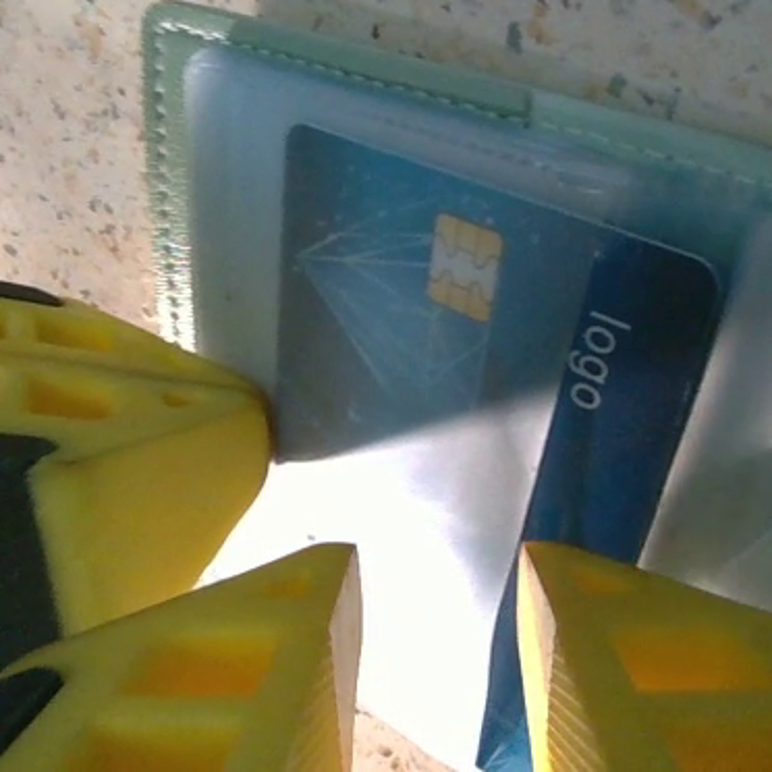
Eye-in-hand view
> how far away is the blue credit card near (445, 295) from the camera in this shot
Looking through the camera, the blue credit card is about 0.094 m away.
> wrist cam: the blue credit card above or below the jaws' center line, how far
For the arm to point straight at the blue credit card, its up/down shift in the gripper's own frame is 0.029 m up.
